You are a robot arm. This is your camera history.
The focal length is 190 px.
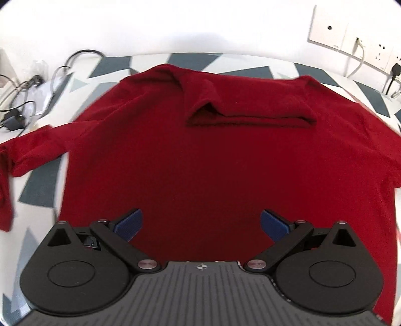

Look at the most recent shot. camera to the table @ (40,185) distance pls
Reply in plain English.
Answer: Seen from the camera, the table @ (40,185) lies at a depth of 196 millimeters.
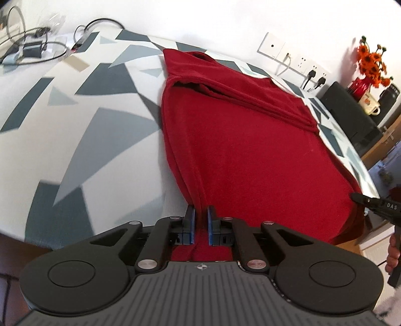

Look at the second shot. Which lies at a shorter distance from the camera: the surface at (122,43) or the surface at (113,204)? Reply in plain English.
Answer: For the surface at (122,43) versus the surface at (113,204), closer to the camera is the surface at (113,204).
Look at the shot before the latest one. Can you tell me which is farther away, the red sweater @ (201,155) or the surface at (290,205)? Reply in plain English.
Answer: Of the pair the red sweater @ (201,155) and the surface at (290,205), the one farther out is the red sweater @ (201,155).
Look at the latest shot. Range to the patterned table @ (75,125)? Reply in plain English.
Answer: The camera is separated from the patterned table @ (75,125) by 206 millimeters.
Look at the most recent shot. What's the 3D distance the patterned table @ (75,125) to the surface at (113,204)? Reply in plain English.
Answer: Taking depth into account, the patterned table @ (75,125) and the surface at (113,204) are 128 millimeters apart.
